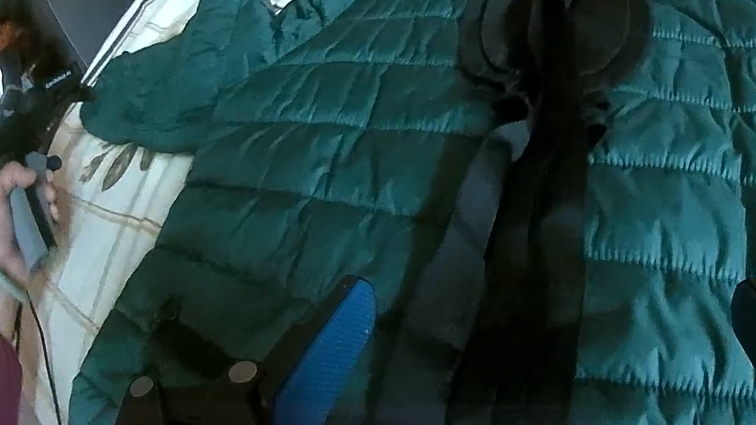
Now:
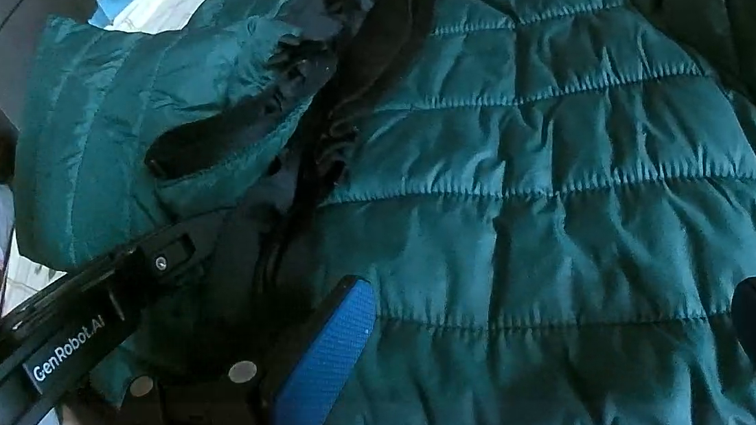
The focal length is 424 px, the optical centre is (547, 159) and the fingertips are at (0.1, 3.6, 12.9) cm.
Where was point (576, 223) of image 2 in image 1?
out of view
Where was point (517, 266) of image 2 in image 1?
out of view
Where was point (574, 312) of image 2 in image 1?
out of view
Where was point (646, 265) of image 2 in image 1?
out of view
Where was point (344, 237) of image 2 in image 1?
[617, 191]
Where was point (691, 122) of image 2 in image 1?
out of view
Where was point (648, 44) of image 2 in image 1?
out of view
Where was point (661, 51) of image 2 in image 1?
out of view
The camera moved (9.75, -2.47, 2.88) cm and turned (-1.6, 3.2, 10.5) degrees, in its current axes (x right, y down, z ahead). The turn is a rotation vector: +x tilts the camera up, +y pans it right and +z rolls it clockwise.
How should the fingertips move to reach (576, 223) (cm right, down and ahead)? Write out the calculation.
In image 1: out of view, so can't triangulate
Depth by eye ≈ 14.4 cm
Right of the camera = (x − centre x) × depth / focal length = (576 − 547) × 14.4 / 424 = 1.0 cm
Down from the camera = (y − centre y) × depth / focal length = (223 − 159) × 14.4 / 424 = 2.2 cm
From the fingertips = (right, down, depth) − fingertips = (1.0, 2.2, 14.4) − (0.1, 3.6, 12.9) = (0.9, -1.4, 1.5) cm
If I closed now, would that point be between the fingertips? no
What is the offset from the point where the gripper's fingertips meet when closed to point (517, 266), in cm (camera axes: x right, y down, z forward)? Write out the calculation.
In image 1: out of view, so can't triangulate
Depth by eye ≈ 13.6 cm
Right of the camera = (x − centre x) × depth / focal length = (517 − 547) × 13.6 / 424 = -1.0 cm
Down from the camera = (y − centre y) × depth / focal length = (266 − 159) × 13.6 / 424 = 3.4 cm
From the fingertips = (right, down, depth) − fingertips = (-1.0, 3.4, 13.6) − (0.1, 3.6, 12.9) = (-1.1, -0.2, 0.7) cm
If I closed now, would that point be between the fingertips? maybe
